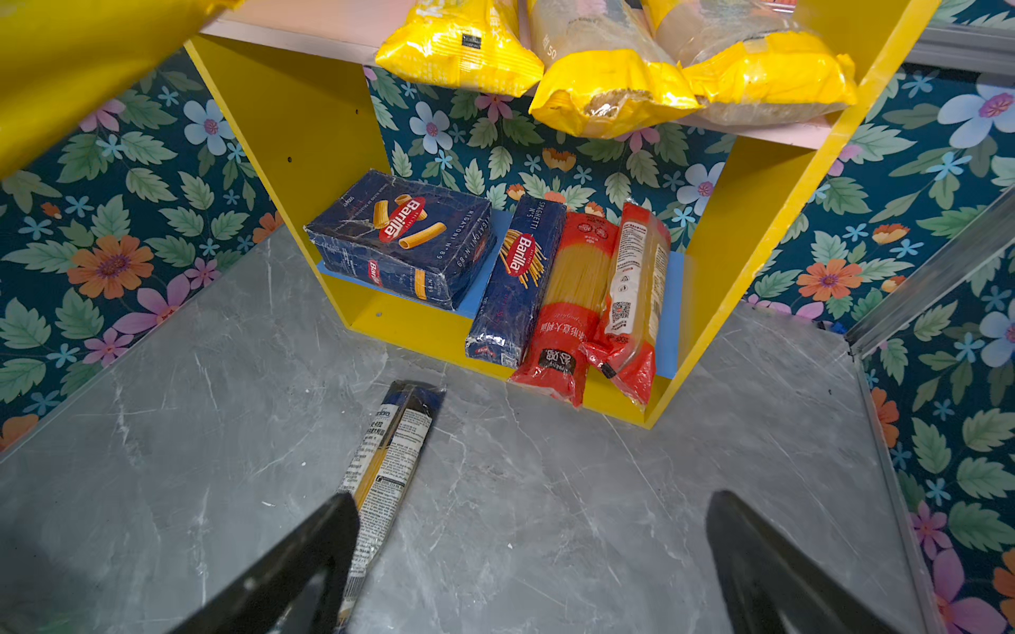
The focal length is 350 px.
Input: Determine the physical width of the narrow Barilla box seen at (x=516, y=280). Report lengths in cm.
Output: 6.9 cm.
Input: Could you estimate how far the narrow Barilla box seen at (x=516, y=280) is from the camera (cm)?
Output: 42.2 cm.
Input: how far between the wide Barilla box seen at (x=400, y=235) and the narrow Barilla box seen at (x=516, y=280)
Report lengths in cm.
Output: 15.3 cm.
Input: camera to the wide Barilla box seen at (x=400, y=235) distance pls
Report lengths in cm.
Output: 43.7 cm.
